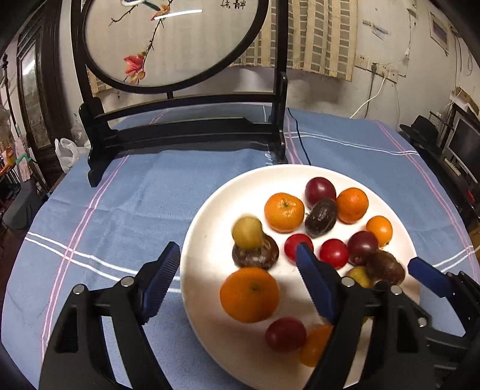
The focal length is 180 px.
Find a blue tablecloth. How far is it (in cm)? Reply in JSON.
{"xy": [150, 192], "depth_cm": 24.5}
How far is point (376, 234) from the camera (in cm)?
15.5
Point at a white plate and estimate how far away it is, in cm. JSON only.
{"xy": [207, 216], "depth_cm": 17.8}
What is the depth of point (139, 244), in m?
0.187
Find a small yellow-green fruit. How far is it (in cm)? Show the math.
Position in the image: (247, 232)
Endpoints: (243, 216), (251, 249)
Size in pixels = √((251 − 243)² + (249 − 216)²) = 34 px
Physical size ≈ 2.8 cm
Depth = focal length × physical size / size in pixels = 180 × 2.8 / 34 = 14.8 cm
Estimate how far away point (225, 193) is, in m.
0.197
